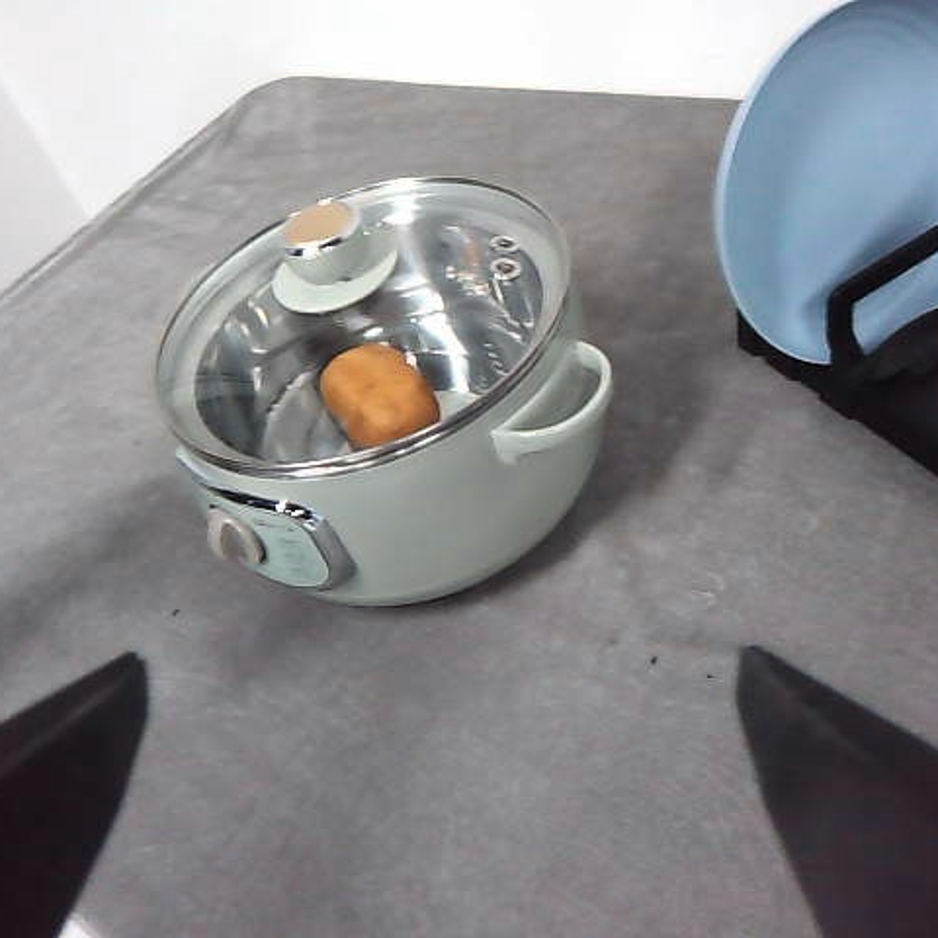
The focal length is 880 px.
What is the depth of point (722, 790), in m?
0.403
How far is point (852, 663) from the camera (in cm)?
42.9
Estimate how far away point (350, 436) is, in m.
0.518
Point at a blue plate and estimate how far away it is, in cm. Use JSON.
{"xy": [870, 131], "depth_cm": 50.6}
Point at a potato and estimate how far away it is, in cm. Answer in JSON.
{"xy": [380, 399], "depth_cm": 49.8}
